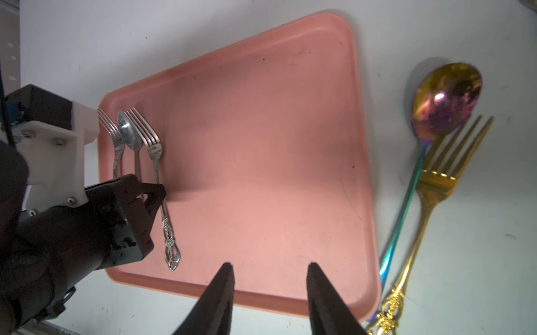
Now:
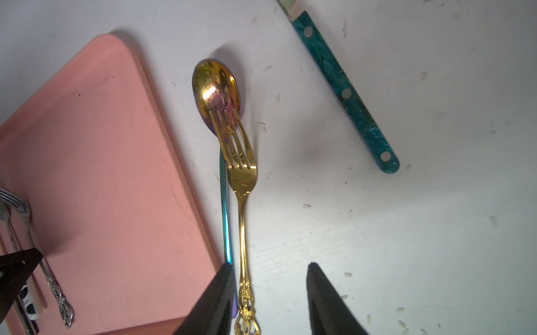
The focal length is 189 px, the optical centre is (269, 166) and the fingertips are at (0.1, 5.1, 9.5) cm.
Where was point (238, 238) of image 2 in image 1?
[409, 246]
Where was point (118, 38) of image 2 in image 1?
[343, 20]
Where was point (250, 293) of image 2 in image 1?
[399, 304]
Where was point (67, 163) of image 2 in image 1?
[224, 117]
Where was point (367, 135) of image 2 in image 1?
out of view
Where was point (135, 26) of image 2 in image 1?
[352, 12]
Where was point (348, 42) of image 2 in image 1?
out of view
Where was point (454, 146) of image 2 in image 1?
out of view
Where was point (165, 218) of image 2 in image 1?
[320, 198]
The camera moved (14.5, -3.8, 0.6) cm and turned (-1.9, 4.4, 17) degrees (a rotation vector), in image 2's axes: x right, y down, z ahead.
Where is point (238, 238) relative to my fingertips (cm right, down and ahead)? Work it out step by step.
In image 1: (409, 246)
Lens distortion: small
Without the rotation = (409, 246) rotated by (1.9, -4.4, -17) degrees = (402, 195)
Disparity in x = 402 - 238 = 164 px
Pixels from centre = 402 - 269 = 133 px
Depth = (focal length × move right - pixels from centre × move ahead) / disparity = (189 × 14.5 - 133 × 0.6) / 164 = (2740.5 - 79.8) / 164 = 2660.7 / 164 = 16.2 cm
Right of the camera ≈ -2.6 cm
Down from the camera ≈ 5.8 cm
From the fingertips = (right, down, depth) - fingertips = (-2.6, 5.8, 16.2) - (0.1, 5.1, 9.5) = (-2.7, 0.7, 6.7) cm
Is that point where the fingertips would close? no
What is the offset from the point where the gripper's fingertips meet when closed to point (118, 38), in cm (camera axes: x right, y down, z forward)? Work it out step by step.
In image 1: (343, 20)
Lens distortion: small
Without the rotation = (343, 20) rotated by (1.9, -4.4, -17) degrees = (282, -1)
Disparity in x = 282 - 118 = 164 px
Pixels from centre = 282 - 269 = 13 px
Depth = (focal length × move right - pixels from centre × move ahead) / disparity = (189 × 14.5 - 13 × 0.6) / 164 = (2740.5 - 7.8) / 164 = 2732.7 / 164 = 16.7 cm
Right of the camera ≈ -13.5 cm
Down from the camera ≈ -10.6 cm
From the fingertips = (right, down, depth) - fingertips = (-13.5, -10.6, 16.7) - (0.1, 5.1, 9.5) = (-13.6, -15.7, 7.2) cm
Is that point where the fingertips would close? no
